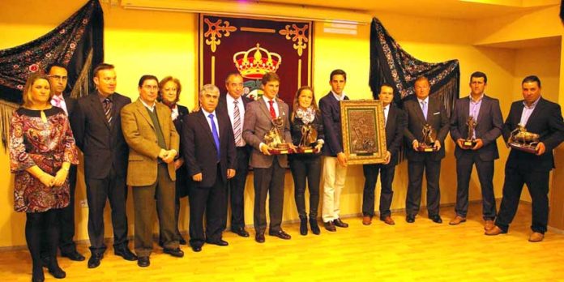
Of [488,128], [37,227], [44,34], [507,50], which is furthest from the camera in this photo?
[507,50]

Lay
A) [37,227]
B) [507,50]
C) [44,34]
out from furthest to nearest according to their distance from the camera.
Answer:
[507,50]
[44,34]
[37,227]

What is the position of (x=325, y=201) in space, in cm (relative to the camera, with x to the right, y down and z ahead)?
(43, 60, 484)

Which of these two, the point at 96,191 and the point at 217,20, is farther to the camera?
the point at 217,20

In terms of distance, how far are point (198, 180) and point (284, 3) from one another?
80.3 inches

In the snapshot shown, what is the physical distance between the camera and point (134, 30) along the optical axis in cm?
441

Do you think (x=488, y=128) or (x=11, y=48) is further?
(x=488, y=128)

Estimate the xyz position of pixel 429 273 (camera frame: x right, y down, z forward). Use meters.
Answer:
(1.12, 1.01, 3.69)

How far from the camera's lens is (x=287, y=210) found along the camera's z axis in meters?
5.10

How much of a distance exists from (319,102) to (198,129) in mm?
1313

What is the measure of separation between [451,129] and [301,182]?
1.78 metres

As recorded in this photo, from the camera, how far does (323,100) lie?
4695 millimetres

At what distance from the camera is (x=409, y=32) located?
5.58 metres

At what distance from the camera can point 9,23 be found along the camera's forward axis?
4.04 metres

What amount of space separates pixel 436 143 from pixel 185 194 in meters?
2.57

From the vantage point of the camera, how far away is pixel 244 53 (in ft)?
15.6

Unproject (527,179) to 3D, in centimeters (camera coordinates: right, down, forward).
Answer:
(233, 36, 460)

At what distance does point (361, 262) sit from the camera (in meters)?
3.92

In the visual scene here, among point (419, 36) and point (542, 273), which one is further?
point (419, 36)

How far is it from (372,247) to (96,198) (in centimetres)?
235

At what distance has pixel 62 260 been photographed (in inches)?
152

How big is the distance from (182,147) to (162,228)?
26.8 inches

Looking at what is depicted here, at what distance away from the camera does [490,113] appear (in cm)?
493
